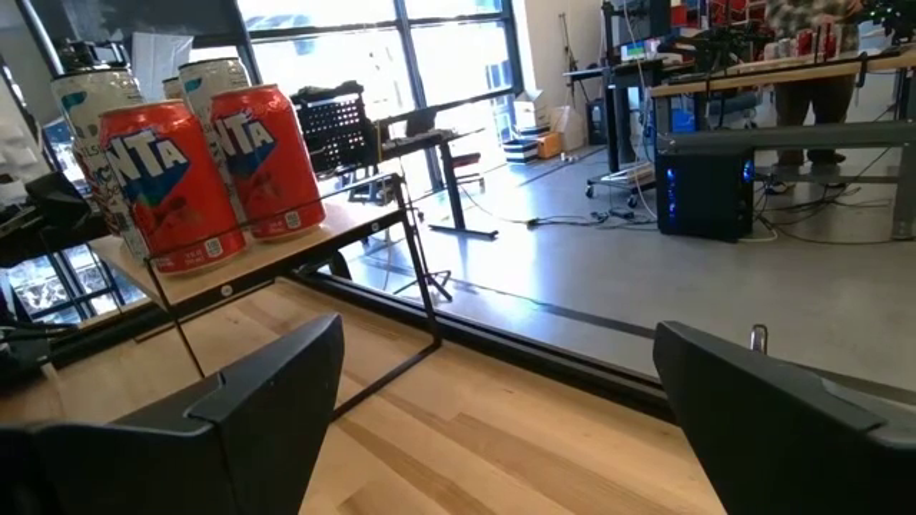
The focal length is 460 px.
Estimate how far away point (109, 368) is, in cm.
56.2
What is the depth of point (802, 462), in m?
0.068
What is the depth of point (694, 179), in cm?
278.9
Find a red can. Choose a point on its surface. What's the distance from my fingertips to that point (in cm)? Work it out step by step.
Where the fingertips would meet: at (509, 337), depth: about 10.9 cm
Red can: at (153, 143), depth: about 31.1 cm
Ahead = object depth - fingertip depth = 31.1 - 10.9 = 20.2 cm
Right of the fingertips: about -22.2 cm
Down from the fingertips: about -9.7 cm
Distance = sqrt(ahead^2 + right^2 + down^2) = sqrt(20.2^2 + (-22.2)^2 + (-9.7)^2) = 31.5 cm
